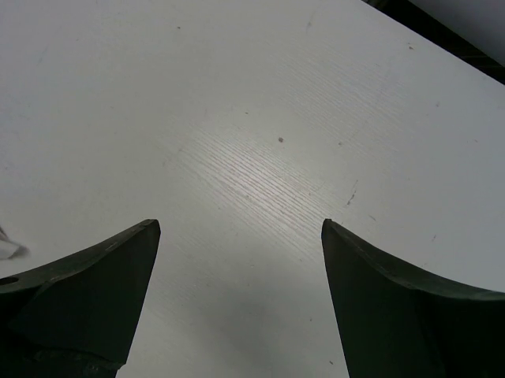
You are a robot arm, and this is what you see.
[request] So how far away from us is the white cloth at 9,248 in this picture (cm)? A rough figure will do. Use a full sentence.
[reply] From the viewpoint of this photo, the white cloth at 9,248 is 37 cm away.
